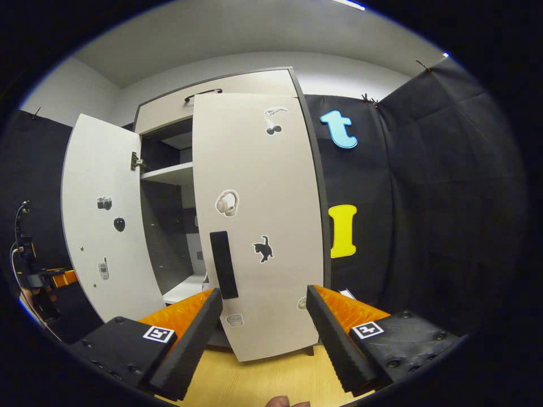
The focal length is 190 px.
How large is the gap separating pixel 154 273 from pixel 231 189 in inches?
15.47

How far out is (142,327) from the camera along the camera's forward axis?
0.182 feet

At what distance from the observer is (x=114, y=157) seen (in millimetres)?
318

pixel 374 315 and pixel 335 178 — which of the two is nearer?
pixel 374 315

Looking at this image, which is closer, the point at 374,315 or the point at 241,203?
the point at 374,315

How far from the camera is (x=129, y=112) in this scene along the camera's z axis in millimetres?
857

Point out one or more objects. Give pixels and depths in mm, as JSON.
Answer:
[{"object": "white shoe cabinet", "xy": [212, 90], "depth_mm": 403}]

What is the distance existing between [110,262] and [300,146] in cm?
53.9

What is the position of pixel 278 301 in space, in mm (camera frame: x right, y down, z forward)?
(19, 259, 368)

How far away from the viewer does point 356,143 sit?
93.8cm

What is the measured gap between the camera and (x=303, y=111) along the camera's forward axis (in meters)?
0.401

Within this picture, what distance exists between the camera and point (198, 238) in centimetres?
71.3

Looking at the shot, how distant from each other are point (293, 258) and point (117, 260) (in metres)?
0.421

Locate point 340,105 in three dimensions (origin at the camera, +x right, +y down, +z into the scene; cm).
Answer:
(46.1, -72.7, 97.1)

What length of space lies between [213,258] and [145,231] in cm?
27.3

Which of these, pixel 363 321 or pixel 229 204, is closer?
pixel 363 321

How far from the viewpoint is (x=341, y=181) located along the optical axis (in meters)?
0.943

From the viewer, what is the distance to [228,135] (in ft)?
1.169
